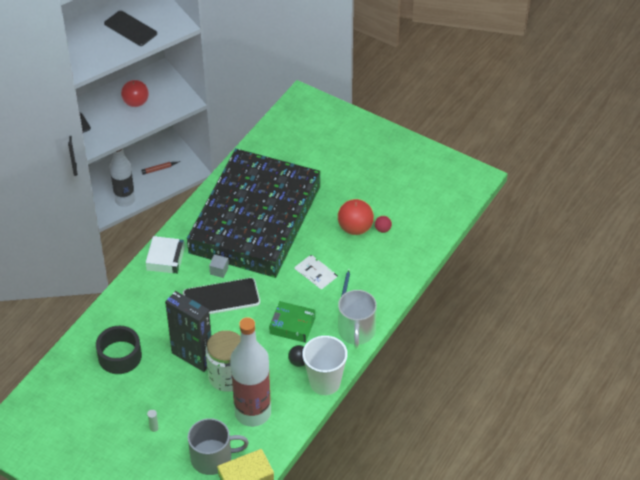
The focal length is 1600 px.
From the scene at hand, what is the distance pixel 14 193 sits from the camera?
4.057 metres

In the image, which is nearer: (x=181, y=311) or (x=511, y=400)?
(x=181, y=311)

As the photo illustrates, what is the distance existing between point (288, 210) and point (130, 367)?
1.700 ft

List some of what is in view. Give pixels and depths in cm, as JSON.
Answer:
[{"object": "block", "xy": [219, 266], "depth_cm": 351.1}, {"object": "ball", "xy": [296, 356], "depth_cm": 334.3}]

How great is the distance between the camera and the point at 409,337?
4300 mm

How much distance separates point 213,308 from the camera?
3.466 meters

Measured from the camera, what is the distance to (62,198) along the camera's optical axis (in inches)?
161.01

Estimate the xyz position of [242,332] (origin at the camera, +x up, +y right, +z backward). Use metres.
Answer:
(-0.178, -0.149, -3.076)

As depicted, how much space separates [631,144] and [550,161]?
256 mm

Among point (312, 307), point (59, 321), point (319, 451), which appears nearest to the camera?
point (312, 307)

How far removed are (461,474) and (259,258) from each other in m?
0.906

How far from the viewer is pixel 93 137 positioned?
4.368 metres

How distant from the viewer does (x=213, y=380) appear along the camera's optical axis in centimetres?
331.7

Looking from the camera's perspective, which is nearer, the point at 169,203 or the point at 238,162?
the point at 238,162

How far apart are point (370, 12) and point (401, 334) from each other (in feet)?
3.862

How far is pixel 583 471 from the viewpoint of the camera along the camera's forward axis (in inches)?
158.63

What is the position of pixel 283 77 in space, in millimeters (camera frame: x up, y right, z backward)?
(434, -98, -4274)

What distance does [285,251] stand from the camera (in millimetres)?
3547
